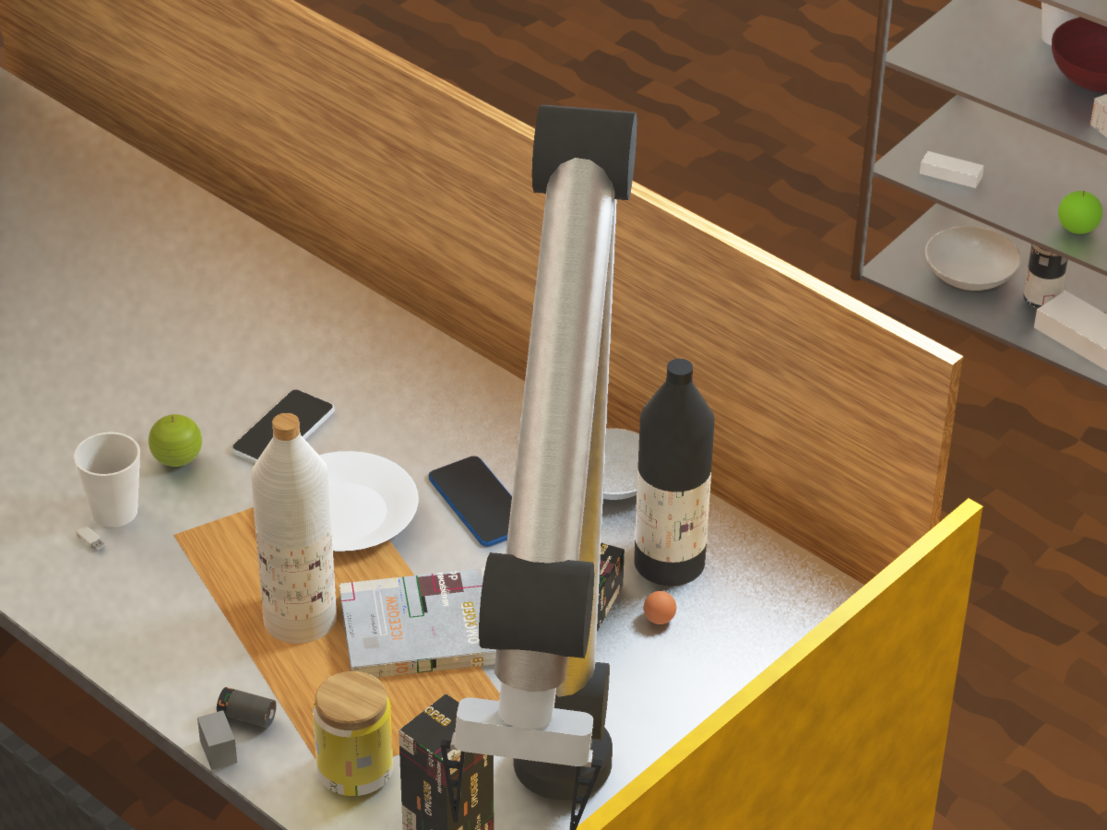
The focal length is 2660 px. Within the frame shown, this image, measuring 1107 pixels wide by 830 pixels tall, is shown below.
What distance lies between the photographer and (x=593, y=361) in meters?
2.463

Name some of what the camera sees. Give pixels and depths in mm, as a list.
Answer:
- cup (110,477): 3244 mm
- block (217,740): 2992 mm

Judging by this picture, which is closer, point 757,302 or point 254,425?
point 757,302

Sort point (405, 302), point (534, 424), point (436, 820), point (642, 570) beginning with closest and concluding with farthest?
point (534, 424) → point (436, 820) → point (642, 570) → point (405, 302)

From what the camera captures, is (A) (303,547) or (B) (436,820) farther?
(A) (303,547)

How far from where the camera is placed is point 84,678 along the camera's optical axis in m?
3.121

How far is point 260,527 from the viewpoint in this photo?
306.2cm

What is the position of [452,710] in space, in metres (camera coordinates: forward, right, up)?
(2.822, -0.107, -0.314)

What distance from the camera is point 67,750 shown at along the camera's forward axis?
157.56 inches

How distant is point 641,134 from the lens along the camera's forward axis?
5254mm

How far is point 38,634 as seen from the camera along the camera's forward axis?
317.0cm

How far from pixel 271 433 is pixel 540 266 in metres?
1.004

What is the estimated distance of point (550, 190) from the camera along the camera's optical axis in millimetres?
2548

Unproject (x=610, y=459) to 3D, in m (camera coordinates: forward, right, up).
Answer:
(3.410, 0.073, -0.057)

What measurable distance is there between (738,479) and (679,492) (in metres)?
0.276

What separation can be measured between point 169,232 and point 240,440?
1.569 ft

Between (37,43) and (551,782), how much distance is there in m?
1.692

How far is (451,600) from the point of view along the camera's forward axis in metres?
3.189
